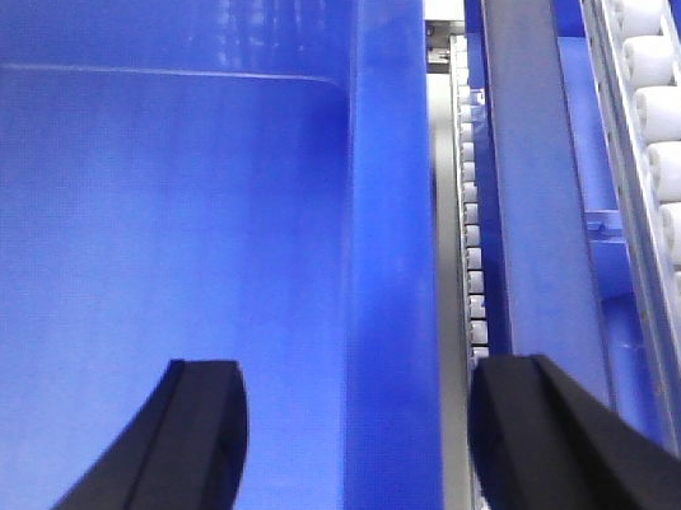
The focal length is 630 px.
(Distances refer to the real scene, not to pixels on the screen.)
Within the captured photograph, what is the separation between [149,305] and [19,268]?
6.7 cm

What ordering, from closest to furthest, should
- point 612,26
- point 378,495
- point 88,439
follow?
point 378,495 → point 88,439 → point 612,26

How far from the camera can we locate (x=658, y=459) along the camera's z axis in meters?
0.081

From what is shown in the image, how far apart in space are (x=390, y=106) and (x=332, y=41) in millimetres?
136

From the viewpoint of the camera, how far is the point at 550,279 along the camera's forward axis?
0.250 metres

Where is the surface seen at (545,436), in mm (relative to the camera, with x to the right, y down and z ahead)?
(30, 27, 94)

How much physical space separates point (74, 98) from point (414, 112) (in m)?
0.213

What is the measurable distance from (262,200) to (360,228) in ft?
0.437

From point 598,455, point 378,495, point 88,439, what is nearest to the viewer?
point 598,455

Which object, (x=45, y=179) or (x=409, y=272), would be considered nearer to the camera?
(x=409, y=272)

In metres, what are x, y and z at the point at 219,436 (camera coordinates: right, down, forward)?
(-0.018, 0.027, 0.094)

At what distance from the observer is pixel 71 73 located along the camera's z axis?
332 millimetres

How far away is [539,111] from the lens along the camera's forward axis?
0.284 m

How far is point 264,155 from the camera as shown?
30.9cm

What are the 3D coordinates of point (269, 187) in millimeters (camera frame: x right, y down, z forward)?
(-35, -33, 306)

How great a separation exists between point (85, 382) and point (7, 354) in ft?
0.124

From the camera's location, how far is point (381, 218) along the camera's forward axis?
0.179 meters

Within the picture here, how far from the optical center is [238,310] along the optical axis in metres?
0.275

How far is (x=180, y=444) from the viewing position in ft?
0.296

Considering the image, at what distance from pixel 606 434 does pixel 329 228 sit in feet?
0.759

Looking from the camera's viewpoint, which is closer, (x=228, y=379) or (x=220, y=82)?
(x=228, y=379)

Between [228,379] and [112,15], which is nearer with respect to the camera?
[228,379]

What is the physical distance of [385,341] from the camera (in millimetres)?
163
